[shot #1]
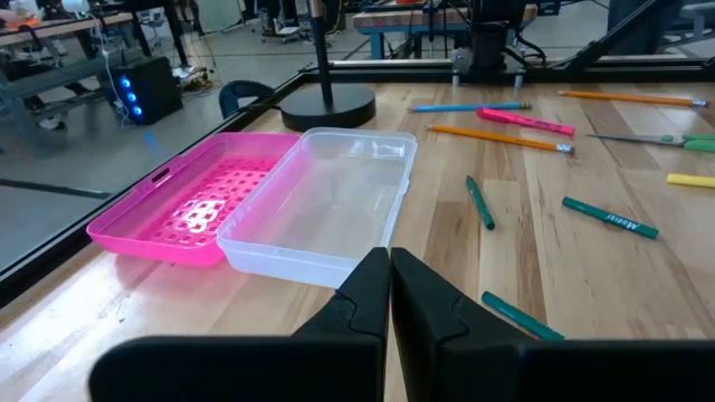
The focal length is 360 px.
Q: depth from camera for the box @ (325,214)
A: 35.2 cm
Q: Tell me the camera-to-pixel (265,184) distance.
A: 34.3 cm
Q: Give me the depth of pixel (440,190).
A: 37.3 cm
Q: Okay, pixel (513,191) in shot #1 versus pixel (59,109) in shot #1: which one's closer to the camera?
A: pixel (513,191) in shot #1
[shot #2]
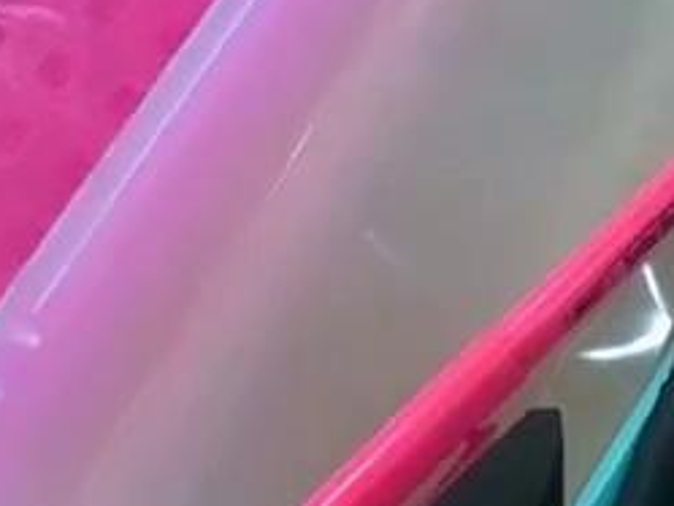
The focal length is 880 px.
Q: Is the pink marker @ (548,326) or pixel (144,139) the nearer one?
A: the pink marker @ (548,326)
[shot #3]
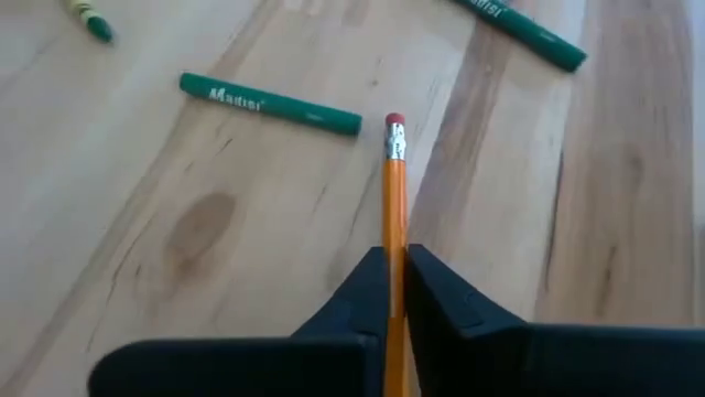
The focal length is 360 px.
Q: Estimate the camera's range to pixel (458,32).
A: 13.2 cm
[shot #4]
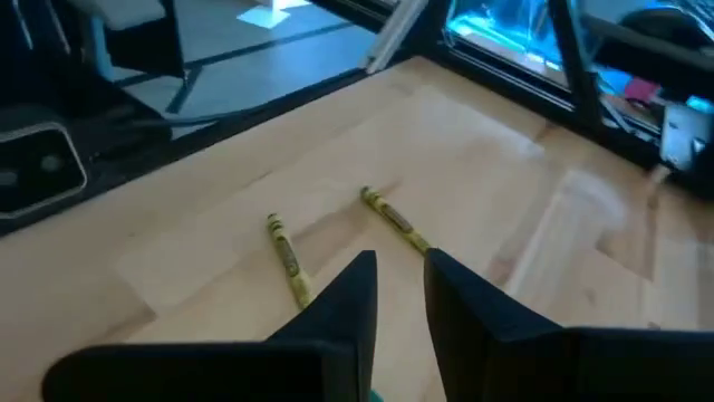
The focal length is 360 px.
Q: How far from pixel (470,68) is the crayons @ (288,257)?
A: 37.0 cm
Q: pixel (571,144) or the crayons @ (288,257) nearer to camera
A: the crayons @ (288,257)
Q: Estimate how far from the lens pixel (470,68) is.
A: 46.3 cm
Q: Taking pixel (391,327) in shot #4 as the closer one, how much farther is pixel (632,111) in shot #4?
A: 23.8 cm
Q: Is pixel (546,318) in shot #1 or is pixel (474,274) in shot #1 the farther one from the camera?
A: pixel (474,274) in shot #1
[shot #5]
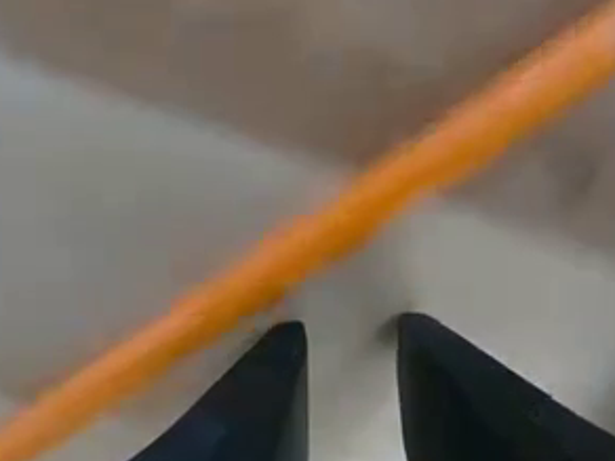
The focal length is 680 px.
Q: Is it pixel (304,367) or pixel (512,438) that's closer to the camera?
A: pixel (512,438)
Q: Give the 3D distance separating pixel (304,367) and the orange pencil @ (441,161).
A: 3.5 cm
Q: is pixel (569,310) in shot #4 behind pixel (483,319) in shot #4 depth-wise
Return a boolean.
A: true
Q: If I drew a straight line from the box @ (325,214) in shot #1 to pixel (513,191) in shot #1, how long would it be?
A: 18.7 cm
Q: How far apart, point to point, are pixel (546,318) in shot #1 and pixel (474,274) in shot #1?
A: 5.7 cm
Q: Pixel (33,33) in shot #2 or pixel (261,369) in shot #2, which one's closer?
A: pixel (261,369) in shot #2
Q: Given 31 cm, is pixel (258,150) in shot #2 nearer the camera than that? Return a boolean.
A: true
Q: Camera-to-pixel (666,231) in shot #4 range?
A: 31.2 cm
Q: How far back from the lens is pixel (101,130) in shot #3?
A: 12.3 cm
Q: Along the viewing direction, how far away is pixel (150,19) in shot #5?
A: 8.5 cm
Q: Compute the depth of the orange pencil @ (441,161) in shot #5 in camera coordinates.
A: 9.9 cm
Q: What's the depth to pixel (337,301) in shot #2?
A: 17.1 cm
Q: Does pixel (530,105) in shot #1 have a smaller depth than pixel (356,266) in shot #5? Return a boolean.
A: false
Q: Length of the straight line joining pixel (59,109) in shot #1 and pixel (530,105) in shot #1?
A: 406.3 cm
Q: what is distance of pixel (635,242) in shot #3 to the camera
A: 10.1 cm
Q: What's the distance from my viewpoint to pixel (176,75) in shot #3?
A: 13.0 cm
